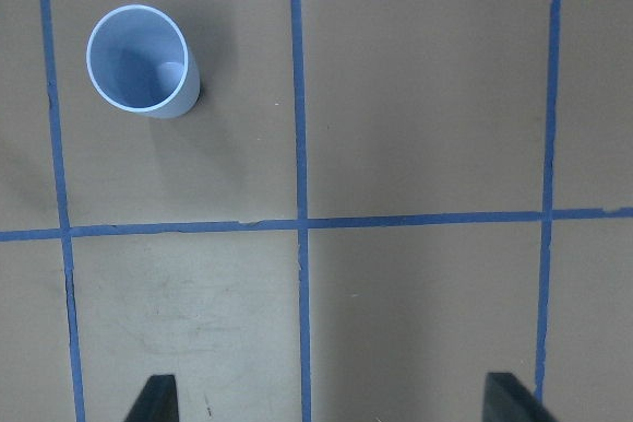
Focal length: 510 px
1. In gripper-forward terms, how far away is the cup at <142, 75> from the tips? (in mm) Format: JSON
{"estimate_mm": 351}
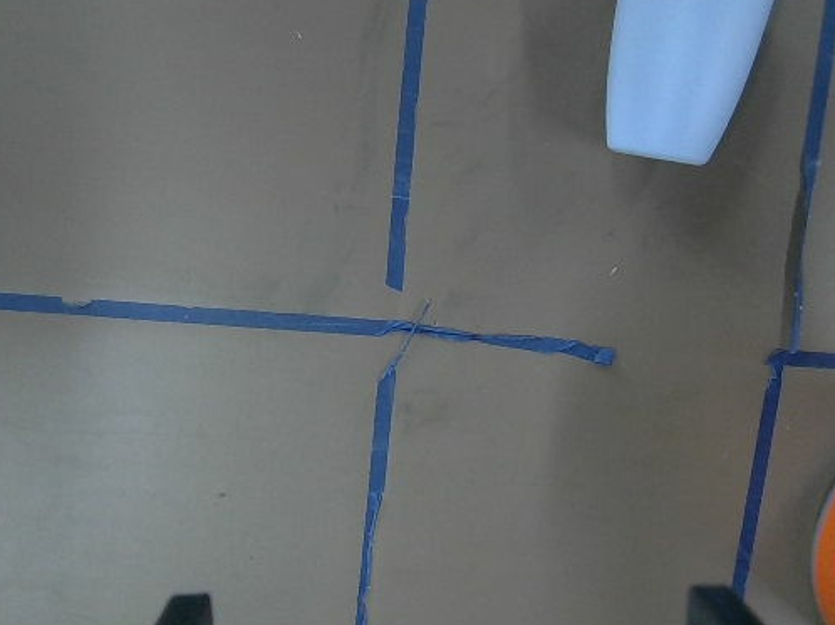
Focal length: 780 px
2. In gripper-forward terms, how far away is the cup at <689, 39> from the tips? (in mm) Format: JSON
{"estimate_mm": 236}
